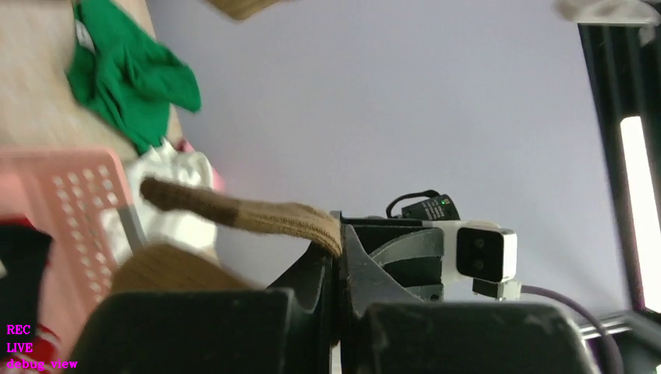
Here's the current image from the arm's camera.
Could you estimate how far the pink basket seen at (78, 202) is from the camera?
~343 mm

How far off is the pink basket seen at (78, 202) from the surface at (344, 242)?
~350 mm

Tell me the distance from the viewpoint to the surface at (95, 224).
~349 mm

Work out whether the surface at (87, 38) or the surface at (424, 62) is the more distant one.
the surface at (424, 62)

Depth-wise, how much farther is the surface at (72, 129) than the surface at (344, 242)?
~294 mm

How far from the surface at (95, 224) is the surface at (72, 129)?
~147 mm

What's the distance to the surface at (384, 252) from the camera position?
~239 mm

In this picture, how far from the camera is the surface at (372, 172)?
~814 mm

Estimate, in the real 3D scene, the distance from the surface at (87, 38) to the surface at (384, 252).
~515 mm

